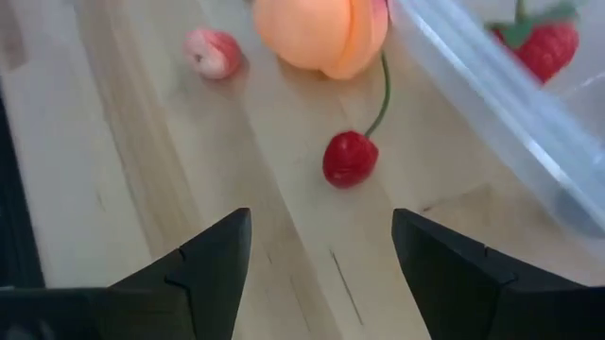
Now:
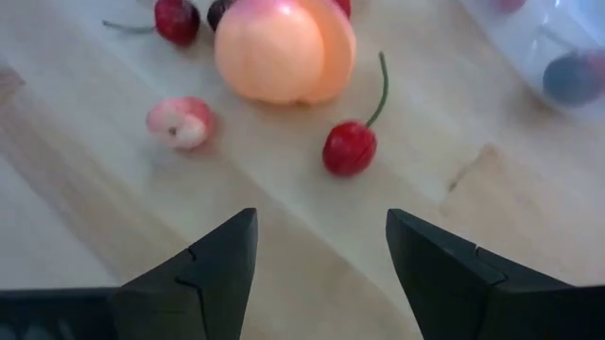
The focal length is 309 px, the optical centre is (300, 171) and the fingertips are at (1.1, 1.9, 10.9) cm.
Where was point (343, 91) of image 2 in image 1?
[359, 75]
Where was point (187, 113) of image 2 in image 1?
[213, 46]
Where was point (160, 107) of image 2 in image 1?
[194, 33]
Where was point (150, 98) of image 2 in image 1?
[198, 21]
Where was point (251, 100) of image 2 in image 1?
[276, 54]
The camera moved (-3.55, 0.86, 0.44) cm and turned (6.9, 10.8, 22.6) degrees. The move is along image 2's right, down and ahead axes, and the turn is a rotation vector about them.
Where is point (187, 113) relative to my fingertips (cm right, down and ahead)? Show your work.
Same point in image 1: (213, 46)
Lens distortion: small
Without the rotation = (213, 46) rotated by (-6.9, -10.8, -22.6) degrees = (114, 134)
Shift in x = 114 - 187 = -73 px
Pixels from centre = 114 - 300 = -186 px
Depth = (focal length × move right - pixels from centre × move ahead) / shift = (309 × (-3.55) - (-186) × 0.44) / (-73) = (-1096.95 - (-81.84)) / (-73) = -1015.11 / (-73) = 13.9 cm
Right of the camera = (x - centre x) × depth / focal length = (187 - 300) × 13.9 / 309 = -5.1 cm
Down from the camera = (y - centre y) × depth / focal length = (113 - 171) × 13.9 / 309 = -2.6 cm
From the fingertips = (right, down, depth) - fingertips = (-5.1, -2.6, 13.9) - (1.1, 1.9, 10.9) = (-6.2, -4.5, 3.0) cm
If I closed now, would that point be between the fingertips? no
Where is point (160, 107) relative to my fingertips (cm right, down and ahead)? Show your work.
Same point in image 1: (194, 33)
Lens distortion: small
Without the rotation = (194, 33) rotated by (-6.9, -10.8, -22.6) degrees = (88, 128)
Shift in x = 88 - 160 = -72 px
Pixels from centre = 88 - 300 = -212 px
Depth = (focal length × move right - pixels from centre × move ahead) / shift = (309 × (-3.55) - (-212) × 0.44) / (-72) = (-1096.95 - (-93.28)) / (-72) = -1003.67 / (-72) = 13.9 cm
Right of the camera = (x - centre x) × depth / focal length = (160 - 300) × 13.9 / 309 = -6.3 cm
Down from the camera = (y - centre y) × depth / focal length = (107 - 171) × 13.9 / 309 = -2.9 cm
From the fingertips = (right, down, depth) - fingertips = (-6.3, -2.9, 13.9) - (1.1, 1.9, 10.9) = (-7.4, -4.8, 3.0) cm
If I closed now, would that point be between the fingertips? no
